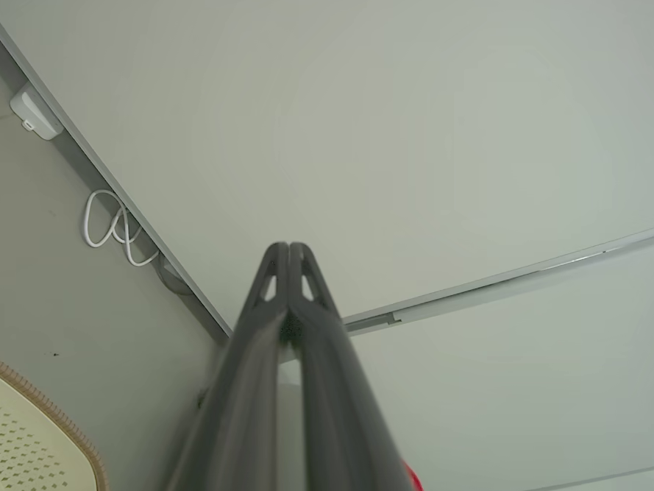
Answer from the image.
Operator: For the log: distance between the spot at (37, 215) and the spot at (0, 9)? I need it in centimetres.
Robot: 35.0 centimetres.
Operator: Please report the distance between the lens and the spot at (523, 370). I need it in centimetres.
Robot: 107.7 centimetres.
Operator: Please compare the spot at (0, 9) and the spot at (634, 57) and say which is nearer to the camera.
Robot: The spot at (0, 9).
Operator: is the spot at (157, 165) further away than 40 centimetres from cam
Reply YES or NO.
Robot: YES.
Operator: At what distance from the camera does the spot at (494, 346) appear? I need it in centimetres.
Robot: 101.7 centimetres.
Operator: distance camera the spot at (37, 215)
I need it in centimetres.
Robot: 59.2 centimetres.
Operator: Judging from the image, how far is the spot at (634, 57) from the spot at (157, 165)? I need it in centimetres.
Robot: 88.5 centimetres.
